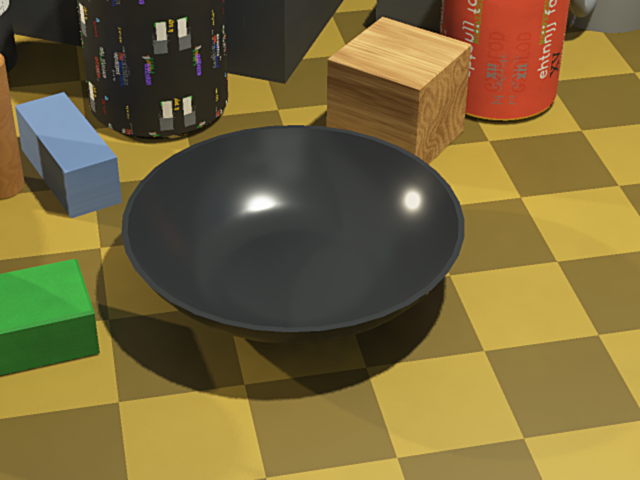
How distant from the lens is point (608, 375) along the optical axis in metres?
0.597

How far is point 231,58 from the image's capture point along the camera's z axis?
804 mm

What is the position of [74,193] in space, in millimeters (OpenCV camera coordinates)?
(-131, -25, 682)

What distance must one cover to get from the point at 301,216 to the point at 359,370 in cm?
11.6

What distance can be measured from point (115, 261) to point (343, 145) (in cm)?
13.6

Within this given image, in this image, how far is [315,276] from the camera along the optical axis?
0.646 metres

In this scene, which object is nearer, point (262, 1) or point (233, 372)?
point (233, 372)

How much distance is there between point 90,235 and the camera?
678 mm

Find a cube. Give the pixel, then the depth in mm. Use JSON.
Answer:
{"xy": [400, 87], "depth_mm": 692}

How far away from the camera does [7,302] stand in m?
0.593

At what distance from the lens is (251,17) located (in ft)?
2.563

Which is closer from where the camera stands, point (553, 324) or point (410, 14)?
point (553, 324)

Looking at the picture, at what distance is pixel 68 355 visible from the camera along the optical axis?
599 millimetres

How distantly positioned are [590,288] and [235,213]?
0.188 metres

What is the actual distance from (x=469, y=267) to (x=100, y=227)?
19.7cm

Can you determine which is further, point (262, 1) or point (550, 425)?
point (262, 1)

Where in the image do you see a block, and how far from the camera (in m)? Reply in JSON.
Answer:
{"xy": [69, 154], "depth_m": 0.685}

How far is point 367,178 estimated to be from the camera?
0.682 meters

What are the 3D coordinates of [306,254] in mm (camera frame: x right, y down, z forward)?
(-7, 7, 660)
